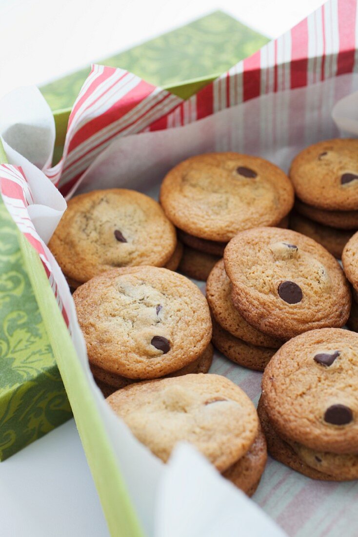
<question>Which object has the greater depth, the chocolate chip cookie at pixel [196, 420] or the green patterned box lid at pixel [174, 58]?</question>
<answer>The green patterned box lid</answer>
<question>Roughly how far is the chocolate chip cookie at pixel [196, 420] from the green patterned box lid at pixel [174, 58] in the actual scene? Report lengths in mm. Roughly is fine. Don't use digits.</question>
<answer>Three hundred eight millimetres</answer>
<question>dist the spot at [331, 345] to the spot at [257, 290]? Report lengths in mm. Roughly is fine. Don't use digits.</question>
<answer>Forty-nine millimetres</answer>
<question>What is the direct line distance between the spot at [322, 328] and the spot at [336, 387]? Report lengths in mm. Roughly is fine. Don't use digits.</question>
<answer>Forty-three millimetres</answer>
